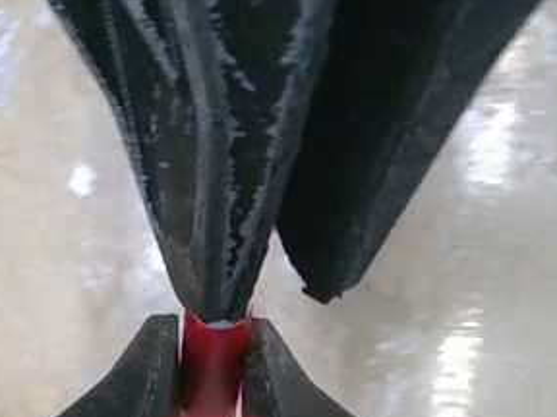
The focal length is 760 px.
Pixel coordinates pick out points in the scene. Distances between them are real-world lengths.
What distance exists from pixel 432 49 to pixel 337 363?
0.552ft

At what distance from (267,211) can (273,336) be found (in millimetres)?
62

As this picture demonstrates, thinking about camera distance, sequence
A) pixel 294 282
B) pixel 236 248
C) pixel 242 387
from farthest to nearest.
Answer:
pixel 294 282
pixel 242 387
pixel 236 248

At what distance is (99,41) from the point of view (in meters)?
0.088

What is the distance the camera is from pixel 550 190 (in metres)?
0.209

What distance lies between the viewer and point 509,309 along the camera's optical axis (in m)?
0.216

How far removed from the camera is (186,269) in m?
0.088

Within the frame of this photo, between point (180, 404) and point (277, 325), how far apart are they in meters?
0.098

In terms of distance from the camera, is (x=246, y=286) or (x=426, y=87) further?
(x=246, y=286)

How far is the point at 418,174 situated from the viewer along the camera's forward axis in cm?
8.3

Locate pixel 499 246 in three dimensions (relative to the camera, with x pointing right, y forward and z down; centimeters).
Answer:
(6.0, 21.3, 1.1)

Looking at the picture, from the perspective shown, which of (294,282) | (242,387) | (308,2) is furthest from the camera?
(294,282)

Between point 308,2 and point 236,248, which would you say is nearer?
point 308,2

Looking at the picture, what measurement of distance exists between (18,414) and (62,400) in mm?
17

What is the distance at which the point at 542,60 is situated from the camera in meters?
0.205

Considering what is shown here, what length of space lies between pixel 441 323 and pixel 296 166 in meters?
0.136

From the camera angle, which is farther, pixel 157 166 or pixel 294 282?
pixel 294 282

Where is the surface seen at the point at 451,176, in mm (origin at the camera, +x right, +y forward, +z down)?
(47, 212, -8)

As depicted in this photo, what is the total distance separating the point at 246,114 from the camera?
0.215ft

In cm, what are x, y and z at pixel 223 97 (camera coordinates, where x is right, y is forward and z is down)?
(-0.5, 6.3, -0.9)

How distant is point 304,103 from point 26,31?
174 millimetres

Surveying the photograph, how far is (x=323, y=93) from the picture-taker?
0.276 ft

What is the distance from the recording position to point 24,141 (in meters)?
0.225
